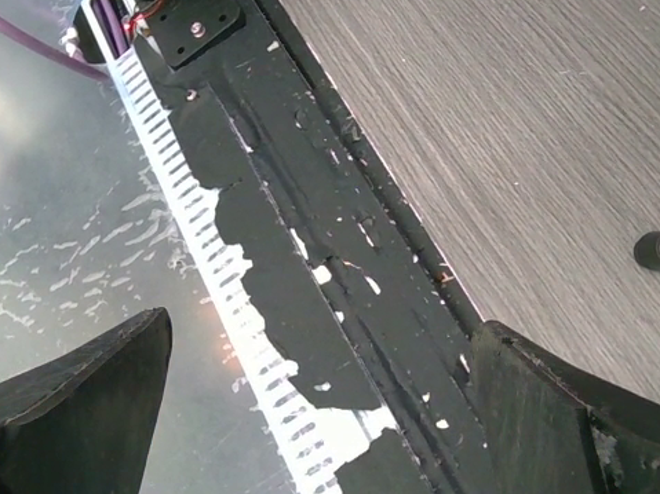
I want to know how far the spot at pixel x=584, y=158 is from the camera. Give it in m.
0.332 m
What's the range from the camera to the spot at pixel x=214, y=355? Give it in m.
0.379 m
How far is the spot at pixel x=230, y=112 from where the picture was taken? Give it in m.
0.430 m
Is the spot at pixel x=365, y=113 more distant from the camera than 0.6 m?
no
Looking at this photo, would you say the spot at pixel x=656, y=41 is nearer to the camera than the spot at pixel x=72, y=130?
yes
Tell me the distance from the camera to the spot at pixel x=506, y=109. Give it in m.
0.357 m
Say how far the spot at pixel x=506, y=109 is from the spot at pixel x=72, y=130. Give it in m.
0.339 m
